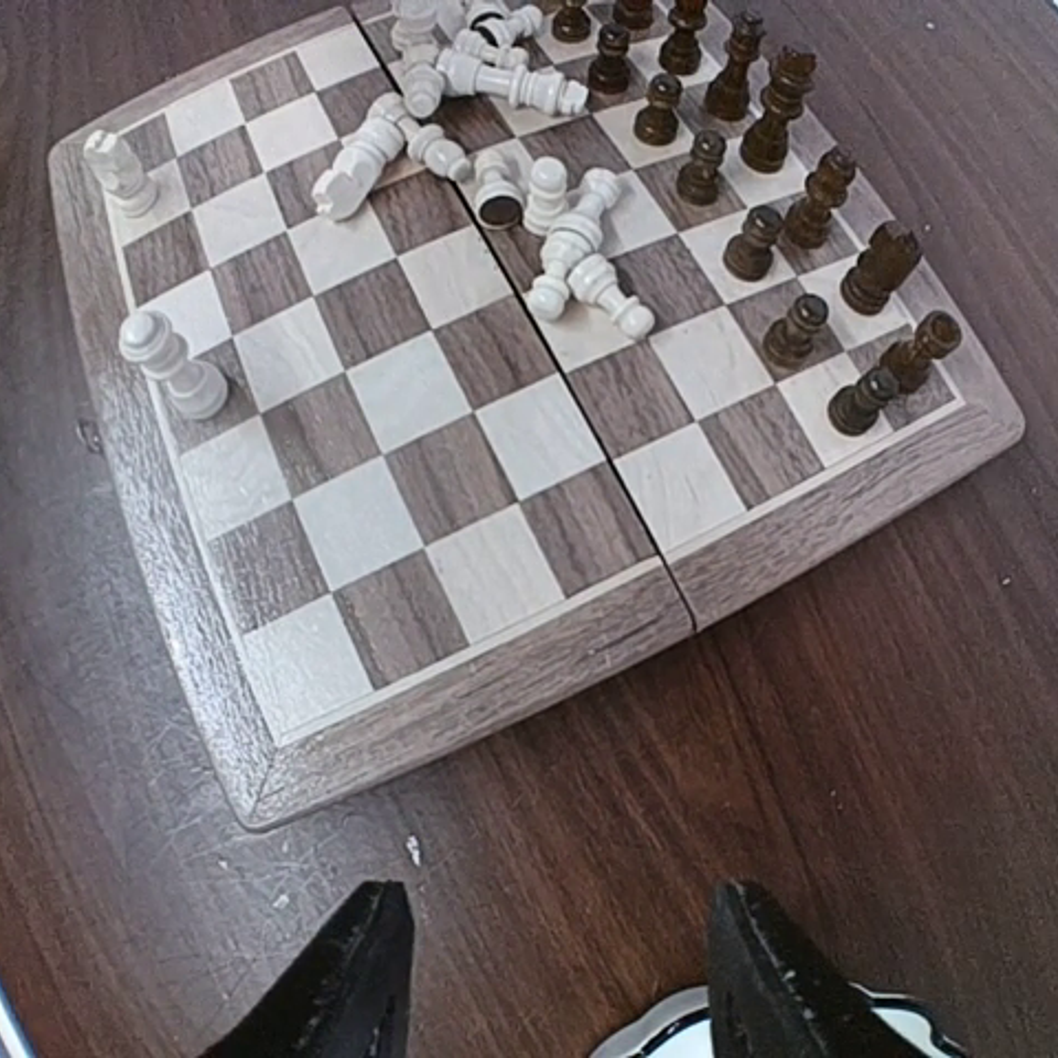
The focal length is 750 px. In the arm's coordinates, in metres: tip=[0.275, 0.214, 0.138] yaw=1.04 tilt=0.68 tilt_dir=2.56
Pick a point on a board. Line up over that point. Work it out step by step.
Board: at (450, 508)
Where the gripper would land: (540, 816)
Gap right in the image ≈ -0.024 m
Gap up in the image ≈ 0.089 m
Image right, in the arm's axes = (cos(yaw), sin(yaw)) = (cos(1.04), sin(1.04)) = (0.506, 0.862)
Image up, in the arm's axes = (-sin(yaw), cos(yaw)) = (-0.862, 0.506)
Move = gap right × image right + gap up × image up = -0.024 × (0.506, 0.862) + 0.089 × (-0.862, 0.506) = (-0.089, 0.024) m
New position = tip + move = (0.275, 0.214) + (-0.089, 0.024) = (0.186, 0.238) m
Distance to move = √((-0.089)² + 0.024²) = 0.092 m
Lined up already (within 0.02 m)? 0.092 ≥ 0.02, so no
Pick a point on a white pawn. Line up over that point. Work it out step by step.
White pawn: at (195, 386)
Where the gripper would land: (540, 816)
Gap right in the image ≈ -0.102 m
Gap up in the image ≈ 0.123 m
Image right, in the arm's axes = (cos(yaw), sin(yaw)) = (cos(1.04), sin(1.04)) = (0.506, 0.862)
Image up, in the arm's axes = (-sin(yaw), cos(yaw)) = (-0.862, 0.506)
Move = gap right × image right + gap up × image up = -0.102 × (0.506, 0.862) + 0.123 × (-0.862, 0.506) = (-0.158, -0.026) m
New position = tip + move = (0.275, 0.214) + (-0.158, -0.026) = (0.117, 0.188) m
Distance to move = √((-0.158)² + (-0.026)²) = 0.160 m
Lined up already (within 0.02 m)? 0.160 ≥ 0.02, so no
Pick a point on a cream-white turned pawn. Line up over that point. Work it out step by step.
Cream-white turned pawn: at (591, 281)
Where the gripper would land: (540, 816)
Gap right in the image ≈ 0.015 m
Gap up in the image ≈ 0.154 m
Image right, in the arm's axes = (cos(yaw), sin(yaw)) = (cos(1.04), sin(1.04)) = (0.506, 0.862)
Image up, in the arm's axes = (-sin(yaw), cos(yaw)) = (-0.862, 0.506)
Move = gap right × image right + gap up × image up = 0.015 × (0.506, 0.862) + 0.154 × (-0.862, 0.506) = (-0.125, 0.091) m
New position = tip + move = (0.275, 0.214) + (-0.125, 0.091) = (0.150, 0.305) m
Distance to move = √((-0.125)² + 0.091²) = 0.155 m
Lined up already (within 0.02 m)? 0.155 ≥ 0.02, so no
